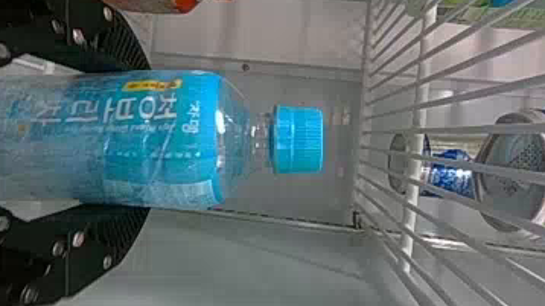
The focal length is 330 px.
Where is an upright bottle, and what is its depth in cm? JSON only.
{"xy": [169, 143], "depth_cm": 13.7}
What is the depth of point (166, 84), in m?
0.15
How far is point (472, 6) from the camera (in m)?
0.25
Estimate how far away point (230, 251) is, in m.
0.28
